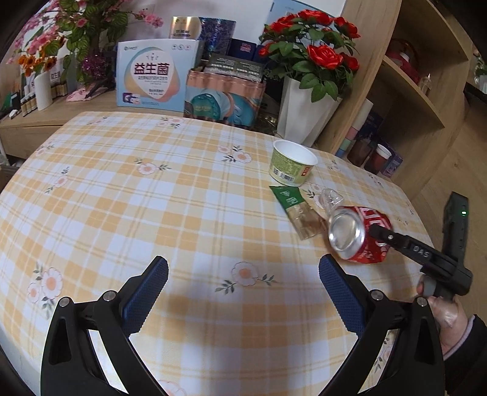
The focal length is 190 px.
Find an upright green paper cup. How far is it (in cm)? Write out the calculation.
Position in the image: (292, 166)
Edges: (271, 158), (311, 170)
Size in pixels = sqrt((311 - 271)^2 + (170 - 158)^2) = 42 px
Real size ≈ 7.1 cm
Distance = focal length * real size / size in pixels = 190 * 7.1 / 42 = 32.1 cm
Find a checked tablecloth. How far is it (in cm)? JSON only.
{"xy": [152, 198], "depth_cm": 23.7}
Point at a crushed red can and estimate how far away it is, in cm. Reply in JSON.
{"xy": [347, 235], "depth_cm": 21.2}
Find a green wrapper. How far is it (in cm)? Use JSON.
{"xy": [292, 198], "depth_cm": 28.3}
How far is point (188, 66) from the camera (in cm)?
40.5
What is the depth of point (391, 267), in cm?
26.0
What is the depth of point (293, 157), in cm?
34.6
